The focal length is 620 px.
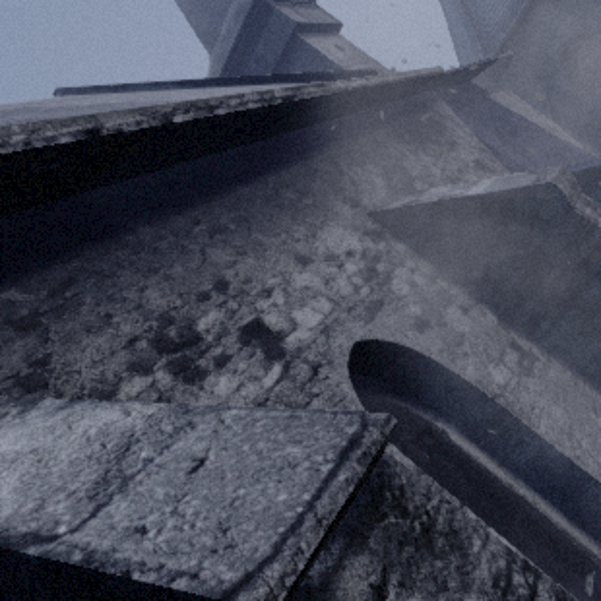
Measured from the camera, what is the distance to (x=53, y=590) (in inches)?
56.8

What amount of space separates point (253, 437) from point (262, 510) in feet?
1.13

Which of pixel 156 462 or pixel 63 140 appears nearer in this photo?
pixel 156 462

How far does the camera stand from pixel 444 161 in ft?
24.5

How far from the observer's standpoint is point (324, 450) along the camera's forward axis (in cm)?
155

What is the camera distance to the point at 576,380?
5.01 m

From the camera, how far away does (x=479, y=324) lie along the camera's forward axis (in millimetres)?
4944

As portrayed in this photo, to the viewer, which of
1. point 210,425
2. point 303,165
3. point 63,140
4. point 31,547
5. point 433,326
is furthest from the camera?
point 303,165

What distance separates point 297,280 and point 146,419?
234 centimetres

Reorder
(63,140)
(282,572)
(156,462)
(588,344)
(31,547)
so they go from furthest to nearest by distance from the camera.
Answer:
(588,344)
(63,140)
(156,462)
(31,547)
(282,572)

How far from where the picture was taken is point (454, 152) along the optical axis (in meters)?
7.93

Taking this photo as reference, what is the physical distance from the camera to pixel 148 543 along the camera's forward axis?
4.47 ft

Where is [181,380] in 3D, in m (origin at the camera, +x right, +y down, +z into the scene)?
(-0.59, 0.40, 3.11)

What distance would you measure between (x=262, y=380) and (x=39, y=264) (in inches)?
51.6

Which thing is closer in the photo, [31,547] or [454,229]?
[31,547]

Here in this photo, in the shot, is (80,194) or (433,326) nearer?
(80,194)

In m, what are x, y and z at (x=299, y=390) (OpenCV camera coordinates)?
(0.00, 0.50, 3.44)

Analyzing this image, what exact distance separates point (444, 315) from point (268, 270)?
1518mm

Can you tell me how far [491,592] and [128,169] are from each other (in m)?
3.36

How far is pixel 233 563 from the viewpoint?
124 cm

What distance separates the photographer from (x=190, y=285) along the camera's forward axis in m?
3.66

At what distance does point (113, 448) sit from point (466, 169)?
21.9 ft

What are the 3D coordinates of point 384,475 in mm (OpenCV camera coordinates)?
(221, 457, 1618)
